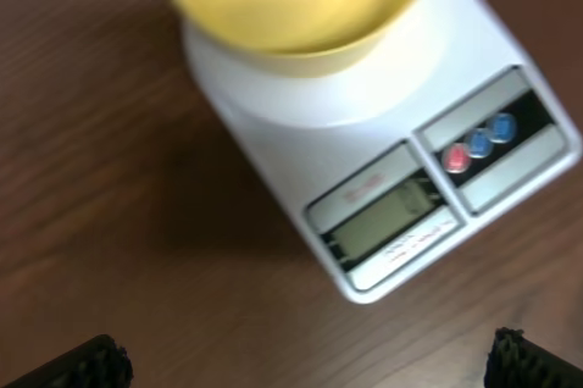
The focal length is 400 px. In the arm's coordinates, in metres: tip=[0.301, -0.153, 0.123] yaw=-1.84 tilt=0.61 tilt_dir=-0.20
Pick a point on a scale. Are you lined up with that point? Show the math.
Scale: at (400, 147)
Where the gripper would land if lowered straight down: (318, 315)
Error right in the image: about 0.043 m
Error up in the image: about 0.089 m
Image right, in the arm's axes = (cos(yaw), sin(yaw)) = (cos(-1.84), sin(-1.84)) = (-0.266, -0.964)
Image up, in the arm's axes = (-sin(yaw), cos(yaw)) = (0.964, -0.266)
Move = error right * image right + error up * image up = 0.043 * (-0.266, -0.964) + 0.089 * (0.964, -0.266) = (0.074, -0.065) m
New position = tip + move = (0.301, -0.153) + (0.074, -0.065) = (0.375, -0.218) m
Distance to move = sqrt(0.074^2 + (-0.065)^2) = 0.098 m
Lined up (within 0.02 m)? 0.098 >= 0.02, so no
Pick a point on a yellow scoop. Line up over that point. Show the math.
Yellow scoop: at (292, 31)
Where the gripper would land if lowered straight down: (318, 315)
Error right in the image: about -0.012 m
Error up in the image: about 0.136 m
Image right, in the arm's axes = (cos(yaw), sin(yaw)) = (cos(-1.84), sin(-1.84)) = (-0.266, -0.964)
Image up, in the arm's axes = (-sin(yaw), cos(yaw)) = (0.964, -0.266)
Move = error right * image right + error up * image up = -0.012 * (-0.266, -0.964) + 0.136 * (0.964, -0.266) = (0.134, -0.025) m
New position = tip + move = (0.301, -0.153) + (0.134, -0.025) = (0.435, -0.178) m
Distance to move = sqrt(0.134^2 + (-0.025)^2) = 0.136 m
Lined up before the move (within 0.02 m)? 0.136 >= 0.02, so no
